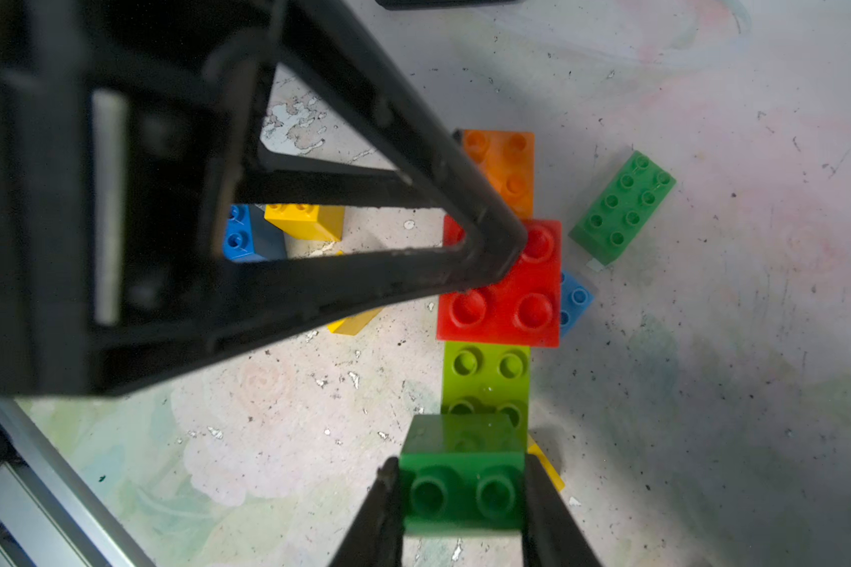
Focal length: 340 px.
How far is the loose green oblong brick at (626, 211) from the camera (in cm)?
19.9
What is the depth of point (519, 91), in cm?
25.7
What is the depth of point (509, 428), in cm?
9.9
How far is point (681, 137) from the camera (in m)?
0.247
